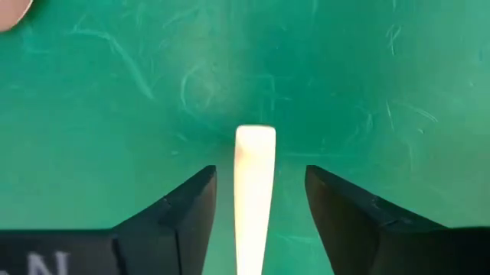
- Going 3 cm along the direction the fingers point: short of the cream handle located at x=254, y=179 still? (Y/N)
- N
